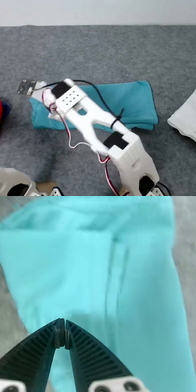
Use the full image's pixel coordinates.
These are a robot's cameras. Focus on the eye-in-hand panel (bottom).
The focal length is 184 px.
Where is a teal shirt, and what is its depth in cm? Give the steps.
Position in the image: (96, 277)
Opposite edges: (16, 308), (180, 286)
Size in pixels = √((180 - 16)² + (308 - 286)²) = 165 px
Actual size ≈ 13.9 cm
Distance = focal length × actual size / size in pixels = 184 × 13.9 / 165 = 15.5 cm
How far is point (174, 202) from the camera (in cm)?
14.0
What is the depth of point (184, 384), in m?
0.18
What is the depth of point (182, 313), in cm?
16.7
